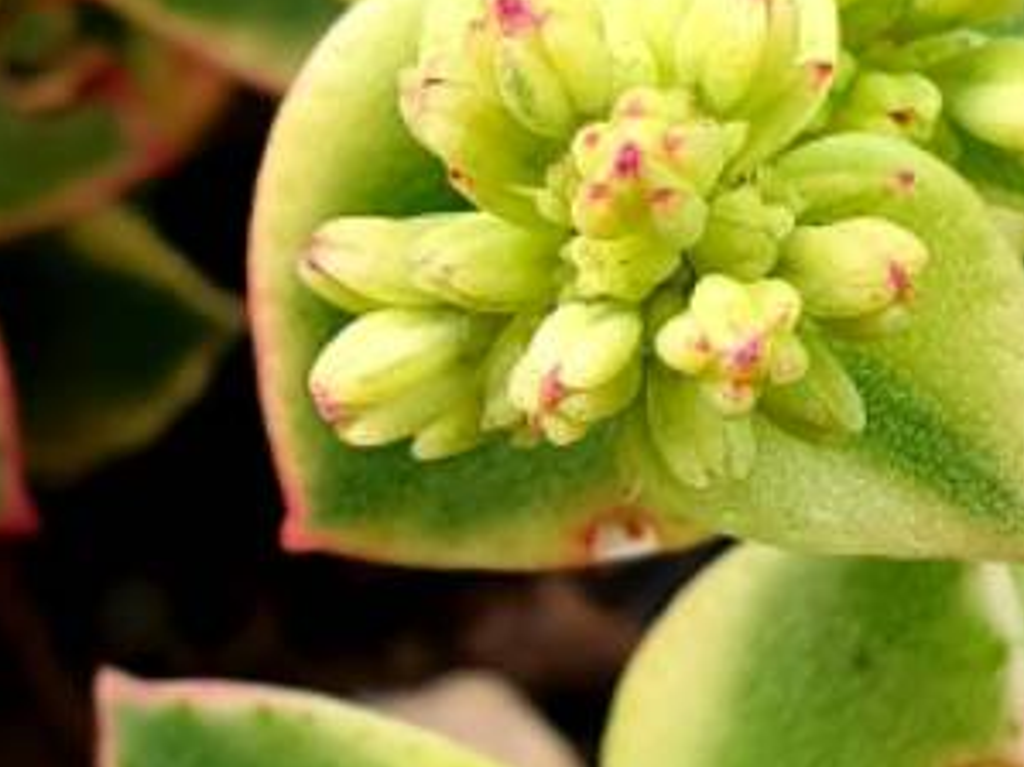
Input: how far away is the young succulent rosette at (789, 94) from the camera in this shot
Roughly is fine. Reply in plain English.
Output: Depth: 6in.
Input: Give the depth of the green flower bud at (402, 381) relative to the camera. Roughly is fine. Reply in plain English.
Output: About 6in from the camera.
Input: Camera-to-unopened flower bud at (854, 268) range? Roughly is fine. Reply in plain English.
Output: 6in.
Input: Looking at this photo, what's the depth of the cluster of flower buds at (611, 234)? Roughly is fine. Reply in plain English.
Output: The camera is 6in from the cluster of flower buds at (611, 234).
